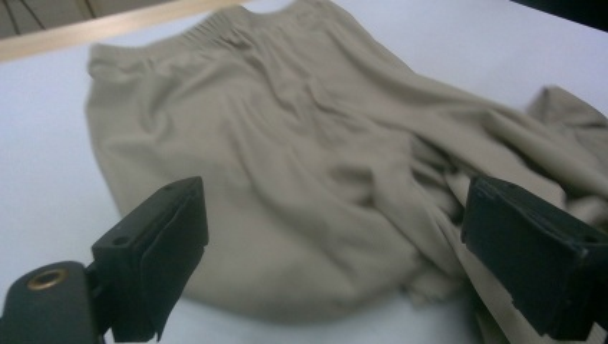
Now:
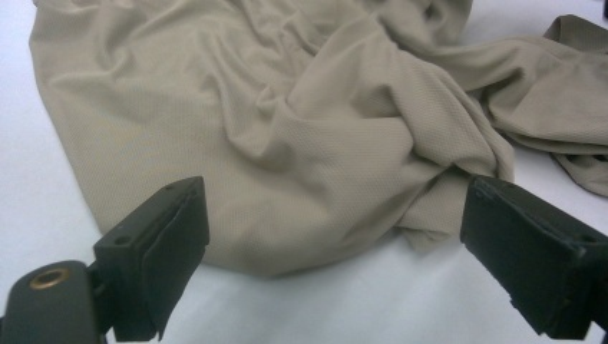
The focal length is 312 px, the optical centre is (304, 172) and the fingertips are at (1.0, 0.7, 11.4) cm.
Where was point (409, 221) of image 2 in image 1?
[413, 284]
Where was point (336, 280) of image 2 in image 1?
[351, 329]
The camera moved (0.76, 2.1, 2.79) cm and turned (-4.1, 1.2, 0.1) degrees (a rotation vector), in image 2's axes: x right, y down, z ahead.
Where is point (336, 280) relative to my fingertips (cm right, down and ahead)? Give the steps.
Same point in image 1: (351, 329)
Lens distortion: small
Without the rotation = (351, 329) rotated by (4.1, -1.2, -0.1) degrees = (343, 301)
Shift in y = 301 − 280 = 21 px
Pixels from centre = 301 − 172 = 129 px
Depth = (focal length × move down − pixels from centre × move ahead) ÷ shift = (312 × 2.1 − 129 × 2.79) ÷ 21 = (655.2 − 359.91) ÷ 21 = 295.29 ÷ 21 = 14.1 cm
Right of the camera = (x − centre x) × depth ÷ focal length = (336 − 304) × 14.1 ÷ 312 = 1.4 cm
Down from the camera = (y − centre y) × depth ÷ focal length = (280 − 172) × 14.1 ÷ 312 = 4.9 cm
Offset = (right, down, depth) − fingertips = (1.4, 4.9, 14.1) − (1.0, 0.7, 11.4) = (0.4, 4.2, 2.7) cm
Would closing now pinch that exact spot? no
